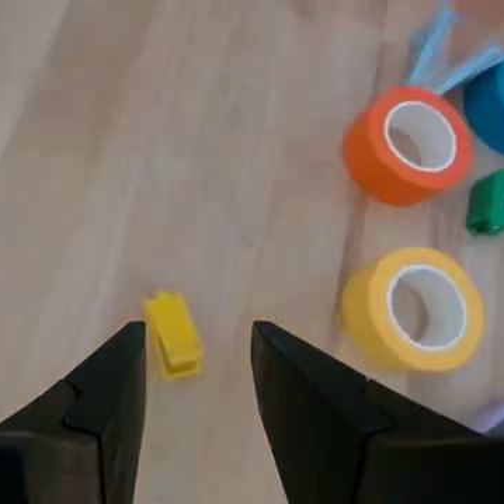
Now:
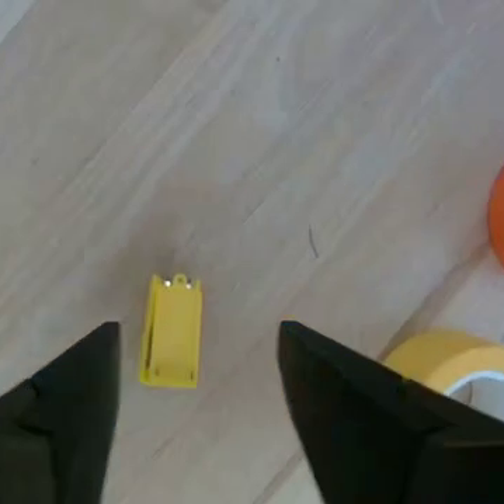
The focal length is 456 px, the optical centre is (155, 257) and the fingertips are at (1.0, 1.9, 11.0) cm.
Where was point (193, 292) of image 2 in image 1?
[174, 296]
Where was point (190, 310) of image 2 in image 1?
[178, 308]
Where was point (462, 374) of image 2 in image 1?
[393, 273]
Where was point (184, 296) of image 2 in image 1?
[170, 302]
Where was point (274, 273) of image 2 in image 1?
[228, 267]
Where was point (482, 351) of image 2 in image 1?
[400, 252]
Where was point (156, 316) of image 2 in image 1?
[157, 323]
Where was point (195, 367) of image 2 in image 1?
[201, 350]
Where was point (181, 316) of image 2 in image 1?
[175, 317]
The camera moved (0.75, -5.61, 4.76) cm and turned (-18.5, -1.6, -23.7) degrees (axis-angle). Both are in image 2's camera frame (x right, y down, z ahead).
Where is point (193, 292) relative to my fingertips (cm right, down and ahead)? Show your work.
Match in image 1: (174, 296)
Lens distortion: small
With the camera's turn undone = (174, 296) rotated by (18.5, 1.6, 23.7) degrees = (200, 158)
Disparity in y = 158 - 292 = -134 px
Pixels from centre = 158 - 257 = -99 px
Depth = (focal length * move down - pixels from centre * move ahead) / disparity = (456 * (-5.61) - (-99) * 4.76) / (-134) = (-2558.16 - (-471.24)) / (-134) = -2086.92 / (-134) = 15.6 cm
Right of the camera = (x - centre x) * depth / focal length = (193 - 155) * 15.6 / 456 = 1.3 cm
Down from the camera = (y - centre y) * depth / focal length = (292 - 257) * 15.6 / 456 = 1.2 cm
From the fingertips = (right, down, depth) - fingertips = (1.3, 1.2, 15.6) - (1.0, 1.9, 11.0) = (0.3, -0.7, 4.6) cm
Would closing now pinch that exact spot? no
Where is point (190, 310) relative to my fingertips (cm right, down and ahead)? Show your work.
Match in image 1: (178, 308)
Lens distortion: small
With the camera's turn undone = (178, 308) rotated by (18.5, 1.6, 23.7) degrees = (199, 171)
Disparity in y = 171 - 310 = -139 px
Pixels from centre = 171 - 257 = -86 px
Depth = (focal length * move down - pixels from centre * move ahead) / disparity = (456 * (-5.61) - (-86) * 4.76) / (-139) = (-2558.16 - (-409.36)) / (-139) = -2148.8 / (-139) = 15.5 cm
Right of the camera = (x - centre x) * depth / focal length = (190 - 155) * 15.5 / 456 = 1.2 cm
Down from the camera = (y - centre y) * depth / focal length = (310 - 257) * 15.5 / 456 = 1.8 cm
From the fingertips = (right, down, depth) - fingertips = (1.2, 1.8, 15.5) - (1.0, 1.9, 11.0) = (0.2, -0.1, 4.5) cm
Would closing now pinch that exact spot? no
